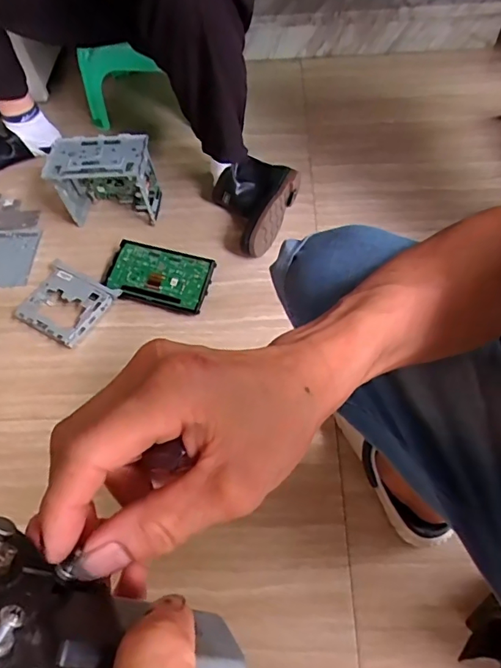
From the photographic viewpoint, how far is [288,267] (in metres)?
0.42

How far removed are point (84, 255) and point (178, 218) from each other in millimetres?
213

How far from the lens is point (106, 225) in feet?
3.45

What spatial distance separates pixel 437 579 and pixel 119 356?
624mm

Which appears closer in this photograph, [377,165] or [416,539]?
[416,539]

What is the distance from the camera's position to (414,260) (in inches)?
12.69

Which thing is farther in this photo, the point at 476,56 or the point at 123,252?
the point at 476,56

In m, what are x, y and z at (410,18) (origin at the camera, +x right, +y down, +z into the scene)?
(0.387, -0.764, 1.175)

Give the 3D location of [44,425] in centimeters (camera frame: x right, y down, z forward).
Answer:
(-35.0, 15.7, 82.9)

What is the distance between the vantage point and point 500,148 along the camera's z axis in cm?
108.0

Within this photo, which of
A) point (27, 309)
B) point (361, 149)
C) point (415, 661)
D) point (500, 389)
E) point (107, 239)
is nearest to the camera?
point (500, 389)

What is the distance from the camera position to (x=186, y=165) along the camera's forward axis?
1125 mm

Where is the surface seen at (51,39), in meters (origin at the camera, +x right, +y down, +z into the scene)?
(-0.415, -0.614, 1.016)

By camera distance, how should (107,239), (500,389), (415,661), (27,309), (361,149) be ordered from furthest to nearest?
(361,149)
(107,239)
(27,309)
(415,661)
(500,389)

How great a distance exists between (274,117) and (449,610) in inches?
41.66

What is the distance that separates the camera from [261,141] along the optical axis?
113.5 centimetres

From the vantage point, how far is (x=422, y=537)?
67.0 cm

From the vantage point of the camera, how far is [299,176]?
1.03 metres

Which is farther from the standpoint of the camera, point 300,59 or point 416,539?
point 300,59

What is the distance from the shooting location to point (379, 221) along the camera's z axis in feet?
3.35

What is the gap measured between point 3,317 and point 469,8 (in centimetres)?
131.0

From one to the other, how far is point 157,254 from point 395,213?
49.6 cm

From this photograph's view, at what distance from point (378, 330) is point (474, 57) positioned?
4.293 ft
